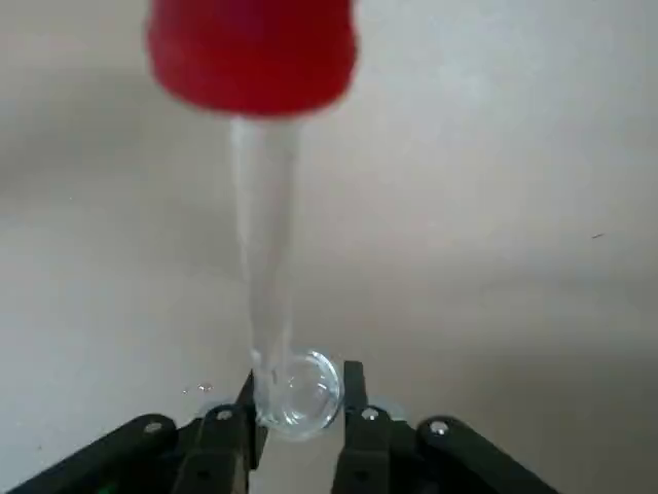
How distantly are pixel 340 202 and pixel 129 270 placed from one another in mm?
170

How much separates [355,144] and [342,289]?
11.7 cm

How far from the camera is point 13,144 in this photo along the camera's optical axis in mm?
316

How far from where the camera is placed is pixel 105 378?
0.944 feet

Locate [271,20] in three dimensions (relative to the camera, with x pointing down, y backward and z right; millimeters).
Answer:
(-93, -158, -24)

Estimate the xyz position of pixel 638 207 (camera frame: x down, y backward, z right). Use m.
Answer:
(-0.036, -0.318, 0.248)

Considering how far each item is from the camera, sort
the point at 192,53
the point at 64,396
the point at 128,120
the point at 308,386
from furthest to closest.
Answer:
the point at 128,120 → the point at 64,396 → the point at 192,53 → the point at 308,386

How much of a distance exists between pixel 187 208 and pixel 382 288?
6.43 inches

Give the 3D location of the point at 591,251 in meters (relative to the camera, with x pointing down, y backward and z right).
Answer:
(-0.001, -0.310, 0.205)

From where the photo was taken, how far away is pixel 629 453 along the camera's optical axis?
11.23 inches

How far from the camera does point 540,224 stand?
31.3 centimetres

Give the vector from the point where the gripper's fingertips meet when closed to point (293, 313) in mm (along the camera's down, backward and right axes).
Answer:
(-5, -142, -20)

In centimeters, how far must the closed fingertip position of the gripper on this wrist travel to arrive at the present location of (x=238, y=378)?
15.1

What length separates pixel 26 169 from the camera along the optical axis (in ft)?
1.028

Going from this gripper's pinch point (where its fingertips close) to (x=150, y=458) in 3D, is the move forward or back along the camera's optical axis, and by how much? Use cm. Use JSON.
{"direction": "back", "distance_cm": 5.8}

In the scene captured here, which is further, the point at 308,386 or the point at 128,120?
the point at 128,120

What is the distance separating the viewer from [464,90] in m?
0.332

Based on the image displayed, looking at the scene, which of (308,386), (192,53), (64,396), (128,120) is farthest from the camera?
(128,120)

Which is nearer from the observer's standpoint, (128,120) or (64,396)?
(64,396)

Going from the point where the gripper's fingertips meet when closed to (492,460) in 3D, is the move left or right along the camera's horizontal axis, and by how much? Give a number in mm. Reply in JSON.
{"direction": "right", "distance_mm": 45}

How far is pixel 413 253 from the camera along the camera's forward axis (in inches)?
12.10

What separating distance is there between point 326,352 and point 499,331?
130 millimetres

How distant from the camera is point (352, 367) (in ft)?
0.455

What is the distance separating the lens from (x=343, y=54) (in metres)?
0.291

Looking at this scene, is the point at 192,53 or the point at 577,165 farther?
the point at 577,165

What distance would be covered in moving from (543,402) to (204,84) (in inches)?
11.91

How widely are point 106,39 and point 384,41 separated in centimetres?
23.5
